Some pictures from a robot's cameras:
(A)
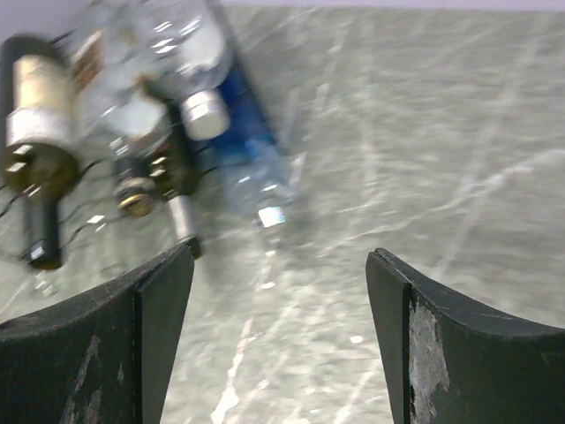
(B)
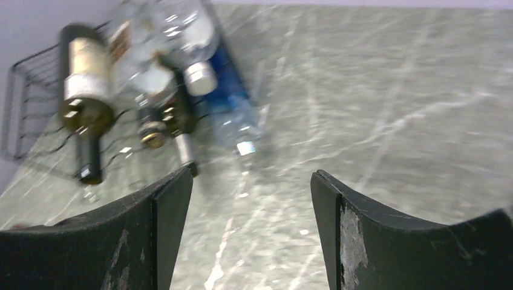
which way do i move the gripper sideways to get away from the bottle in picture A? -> right
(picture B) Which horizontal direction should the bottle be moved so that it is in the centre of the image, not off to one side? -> right
